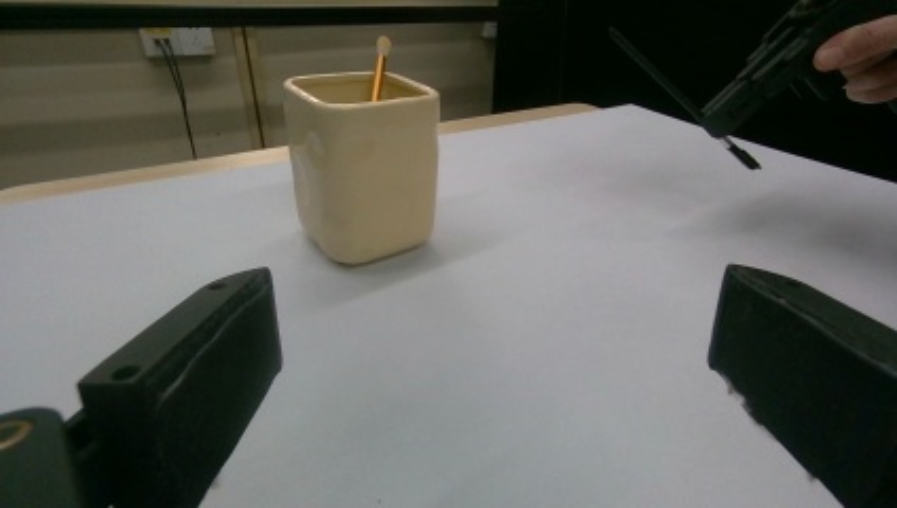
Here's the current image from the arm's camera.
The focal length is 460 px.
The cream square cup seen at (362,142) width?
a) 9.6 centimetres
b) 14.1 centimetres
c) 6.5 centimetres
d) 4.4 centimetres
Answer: a
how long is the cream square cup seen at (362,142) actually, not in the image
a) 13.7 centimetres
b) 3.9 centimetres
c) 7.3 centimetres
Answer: a
